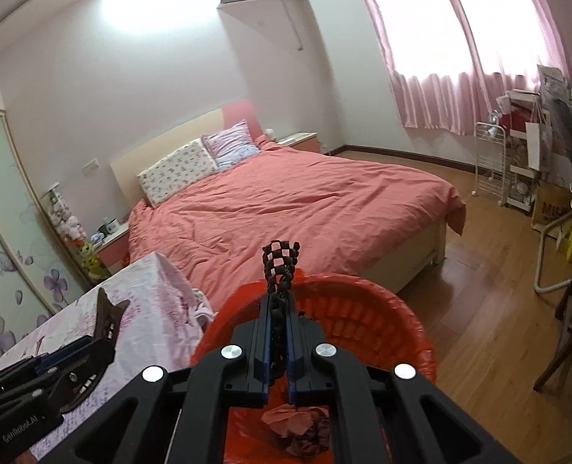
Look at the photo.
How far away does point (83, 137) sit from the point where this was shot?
165.5 centimeters.

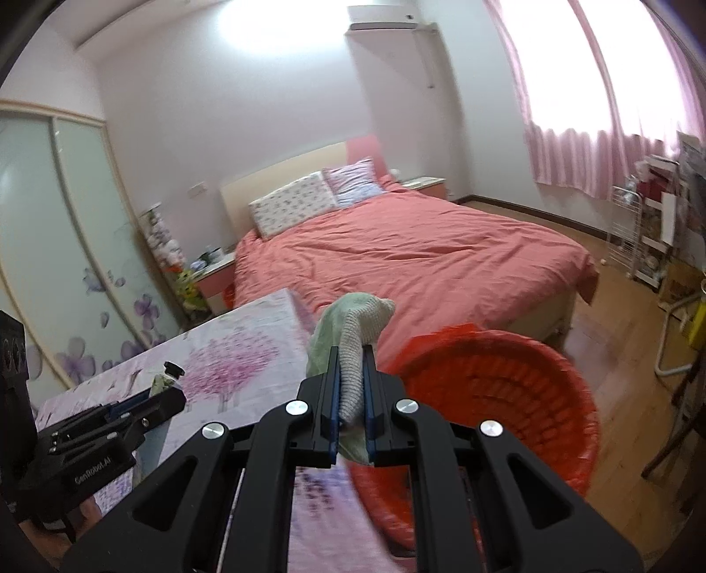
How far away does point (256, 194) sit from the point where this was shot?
209.5 centimeters.

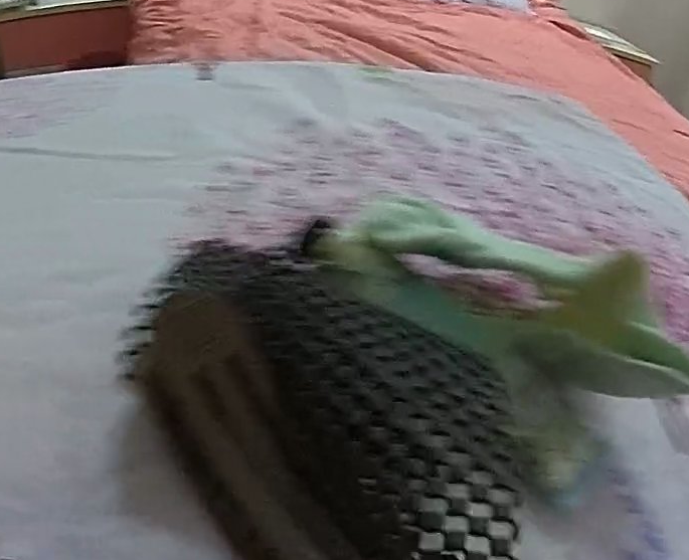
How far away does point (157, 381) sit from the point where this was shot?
14.6 centimeters.

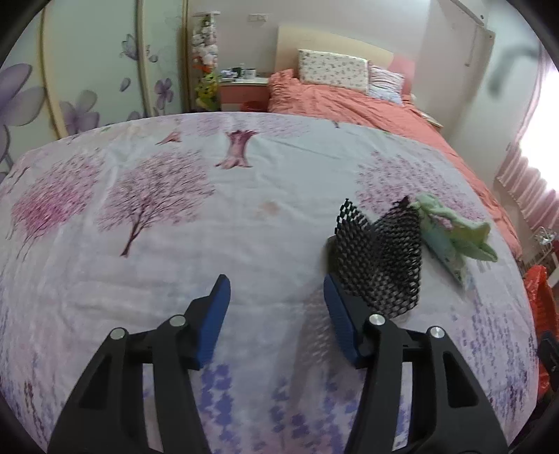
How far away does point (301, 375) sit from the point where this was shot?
10.5 centimeters.

